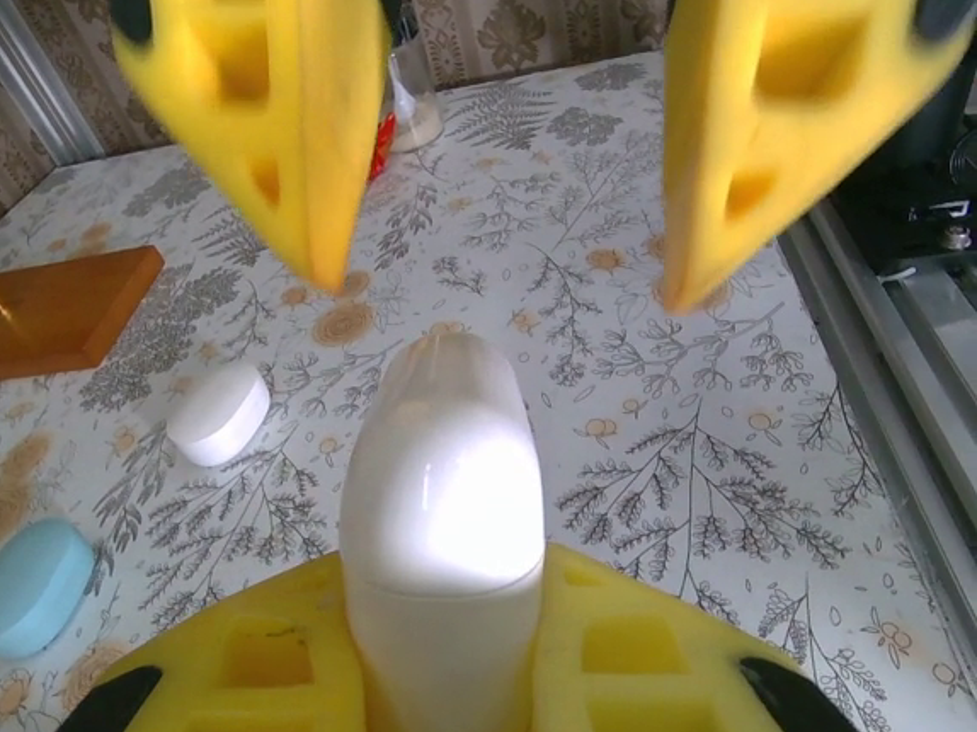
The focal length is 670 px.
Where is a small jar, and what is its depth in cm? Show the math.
Location: (419, 123)
Opposite edges: (411, 0), (418, 146)
Size in pixels = sqrt((418 - 411)^2 + (146 - 0)^2) = 146 px
Physical size ≈ 11.2 cm
Distance from the camera = focal length * physical size / size in pixels = 670 * 11.2 / 146 = 51.4 cm
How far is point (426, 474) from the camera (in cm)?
6.0
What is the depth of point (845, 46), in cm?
7.3
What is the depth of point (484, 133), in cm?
56.0
